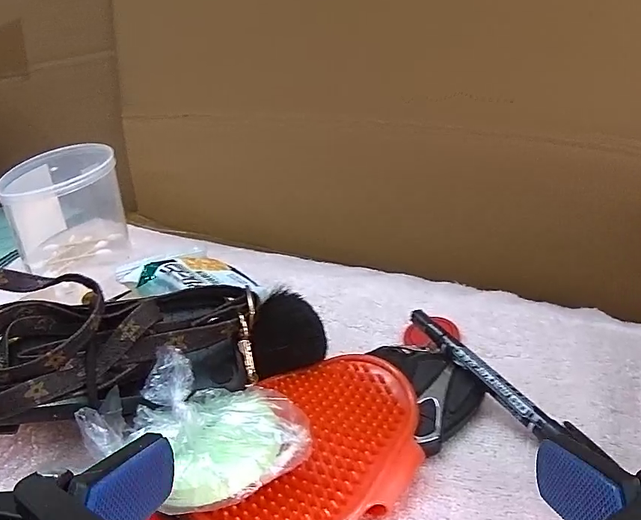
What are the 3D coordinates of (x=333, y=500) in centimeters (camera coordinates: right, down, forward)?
(0.4, 8.3, 18.2)

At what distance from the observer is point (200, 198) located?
1.454 ft

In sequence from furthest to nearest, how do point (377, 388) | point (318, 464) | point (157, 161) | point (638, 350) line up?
1. point (157, 161)
2. point (638, 350)
3. point (377, 388)
4. point (318, 464)

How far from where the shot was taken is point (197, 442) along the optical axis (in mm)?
196

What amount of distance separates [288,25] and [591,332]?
0.899 ft

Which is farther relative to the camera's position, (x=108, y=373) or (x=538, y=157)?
(x=538, y=157)

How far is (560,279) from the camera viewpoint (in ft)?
1.129

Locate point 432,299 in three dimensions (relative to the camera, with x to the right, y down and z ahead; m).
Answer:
(0.066, 0.023, 0.327)

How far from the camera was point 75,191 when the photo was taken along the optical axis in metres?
0.345

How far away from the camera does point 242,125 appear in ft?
1.323

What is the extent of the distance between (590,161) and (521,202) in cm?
5.2

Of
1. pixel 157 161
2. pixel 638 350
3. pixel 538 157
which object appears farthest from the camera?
pixel 157 161

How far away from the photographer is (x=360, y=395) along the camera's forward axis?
22.7cm

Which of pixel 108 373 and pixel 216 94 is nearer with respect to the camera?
pixel 108 373

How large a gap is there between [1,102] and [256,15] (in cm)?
32.2

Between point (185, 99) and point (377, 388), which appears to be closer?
point (377, 388)

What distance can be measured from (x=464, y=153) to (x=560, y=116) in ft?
0.215

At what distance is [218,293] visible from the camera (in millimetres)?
249

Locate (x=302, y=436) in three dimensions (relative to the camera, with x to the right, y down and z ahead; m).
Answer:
(-0.007, 0.065, 0.201)

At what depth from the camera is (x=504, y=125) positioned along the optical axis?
0.325 meters

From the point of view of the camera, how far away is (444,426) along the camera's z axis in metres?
0.218

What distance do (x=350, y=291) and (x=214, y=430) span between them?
15.3 centimetres

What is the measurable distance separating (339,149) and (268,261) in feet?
0.294
